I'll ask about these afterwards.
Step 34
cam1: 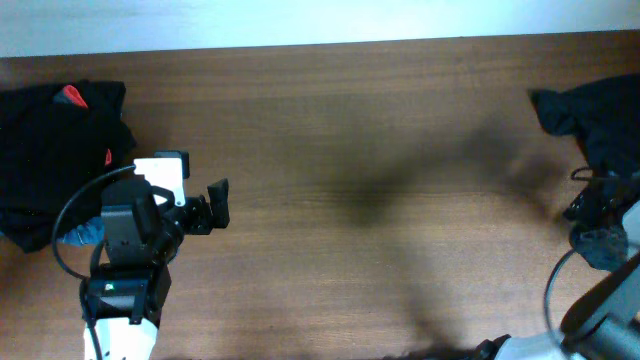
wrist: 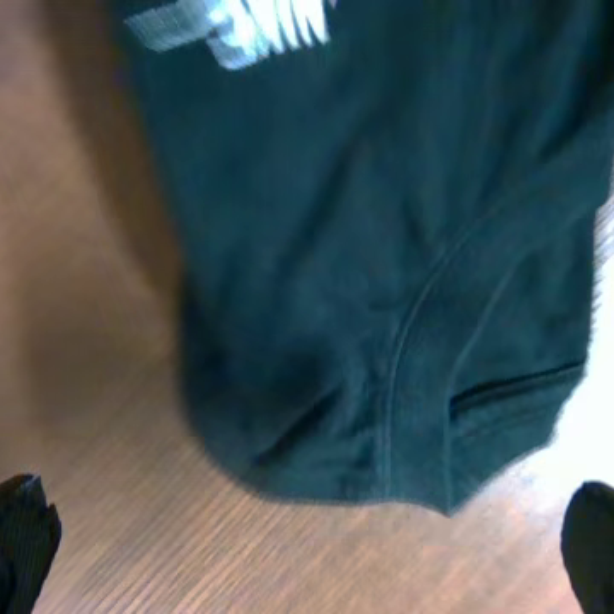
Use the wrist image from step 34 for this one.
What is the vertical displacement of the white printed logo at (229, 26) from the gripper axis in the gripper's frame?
3.0 inches up

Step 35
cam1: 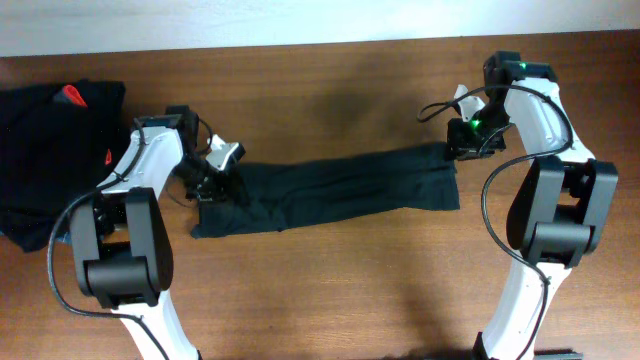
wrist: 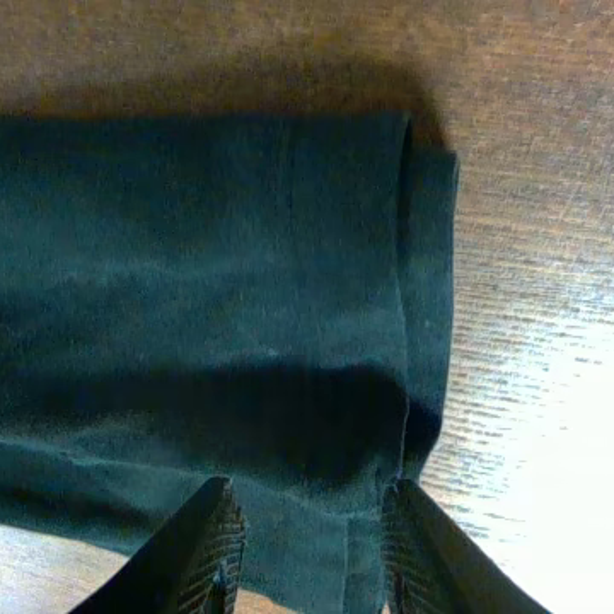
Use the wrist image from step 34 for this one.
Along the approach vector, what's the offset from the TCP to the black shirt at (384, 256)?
2.9 inches

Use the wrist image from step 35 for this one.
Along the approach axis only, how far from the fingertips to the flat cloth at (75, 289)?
2.3 inches

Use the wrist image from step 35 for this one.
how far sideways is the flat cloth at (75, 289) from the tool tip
2.4 inches left

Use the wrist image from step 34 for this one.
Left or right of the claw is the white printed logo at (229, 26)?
Left

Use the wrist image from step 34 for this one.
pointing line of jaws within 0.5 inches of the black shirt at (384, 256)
No

